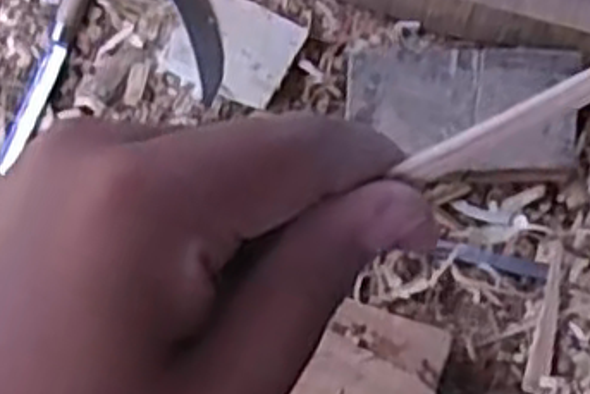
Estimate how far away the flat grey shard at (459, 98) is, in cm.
78.3
